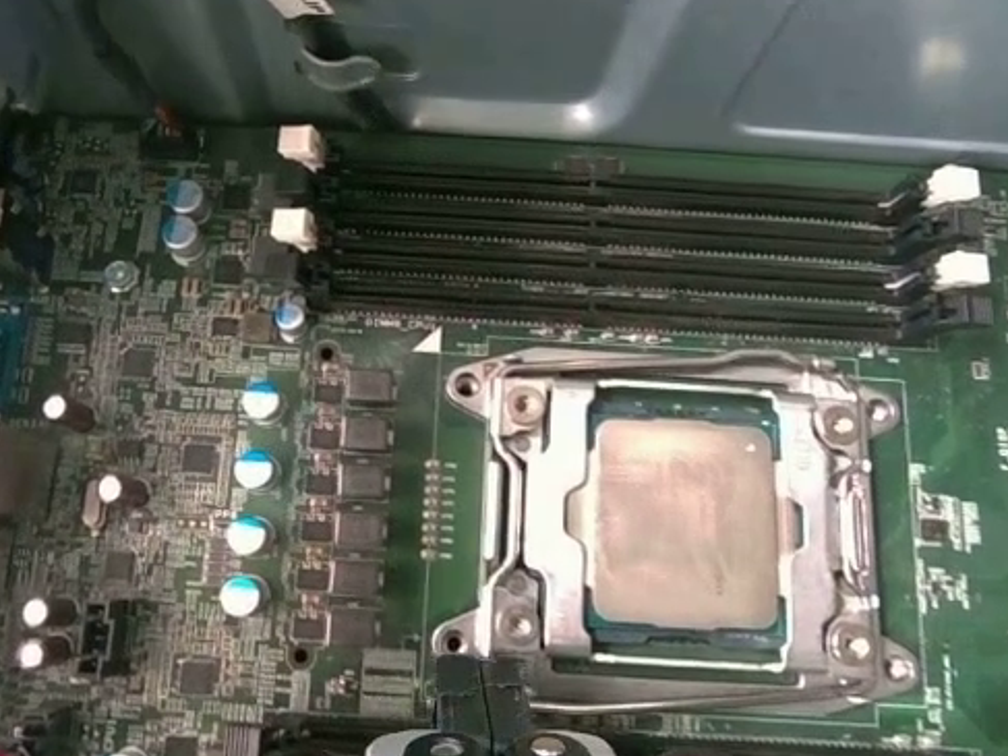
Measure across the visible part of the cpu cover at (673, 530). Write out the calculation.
True size ≈ 8.4 cm
Endpoints: (481, 530), (874, 530)
Apparent size = 874 - 481 = 393 px
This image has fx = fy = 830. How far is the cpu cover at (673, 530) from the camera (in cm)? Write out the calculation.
Depth = focal length × true size / apparent size = 830 × 8.4 / 393 = 17.7 cm
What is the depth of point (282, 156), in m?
0.182
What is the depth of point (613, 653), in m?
0.171
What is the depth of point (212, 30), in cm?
17.0
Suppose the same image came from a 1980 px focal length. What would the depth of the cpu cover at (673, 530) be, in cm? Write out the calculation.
Depth = focal length × true size / apparent size = 1980 × 8.4 / 393 = 42.3 cm
